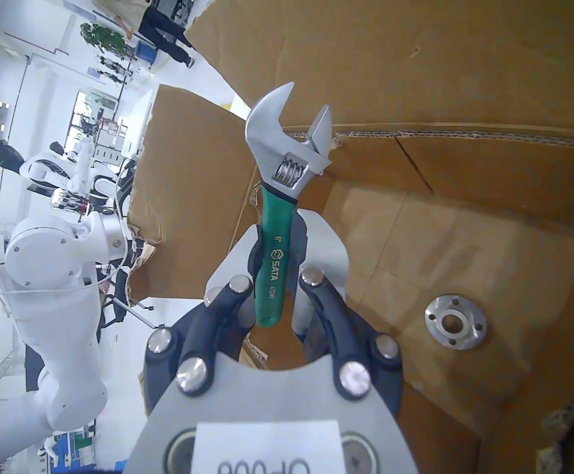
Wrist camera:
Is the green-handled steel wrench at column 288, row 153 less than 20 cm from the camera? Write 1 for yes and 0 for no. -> 1
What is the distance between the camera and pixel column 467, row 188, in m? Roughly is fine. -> 0.19 m
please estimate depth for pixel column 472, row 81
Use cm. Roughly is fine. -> 9 cm
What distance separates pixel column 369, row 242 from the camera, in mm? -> 307 mm
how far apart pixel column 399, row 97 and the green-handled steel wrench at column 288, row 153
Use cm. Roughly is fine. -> 8 cm
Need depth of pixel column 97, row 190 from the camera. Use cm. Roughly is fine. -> 169 cm
